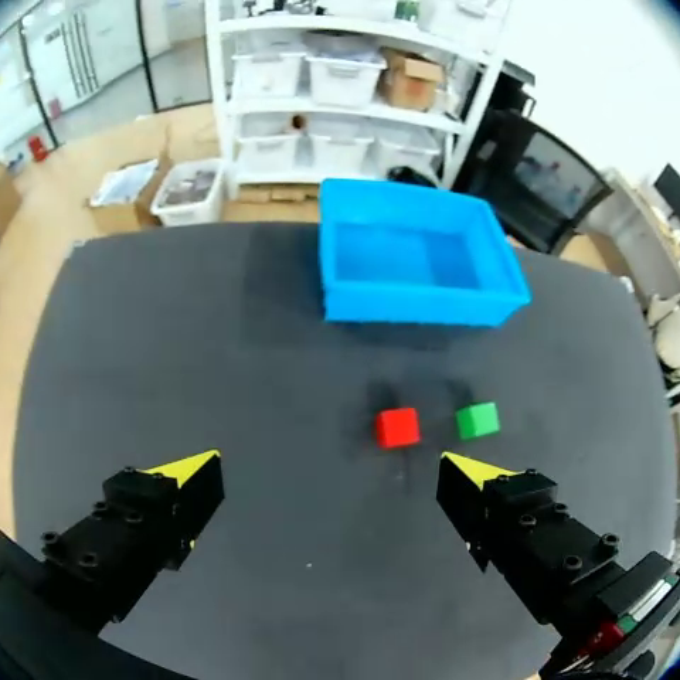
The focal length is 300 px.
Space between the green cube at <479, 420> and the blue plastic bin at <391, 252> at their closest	0.09m
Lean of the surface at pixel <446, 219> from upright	3°
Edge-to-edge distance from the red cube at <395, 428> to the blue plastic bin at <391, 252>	0.10m
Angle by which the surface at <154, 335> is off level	0°
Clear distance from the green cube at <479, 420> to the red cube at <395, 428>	0.05m
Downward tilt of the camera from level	63°
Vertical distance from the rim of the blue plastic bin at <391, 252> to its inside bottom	0.07m
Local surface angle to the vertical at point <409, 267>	89°
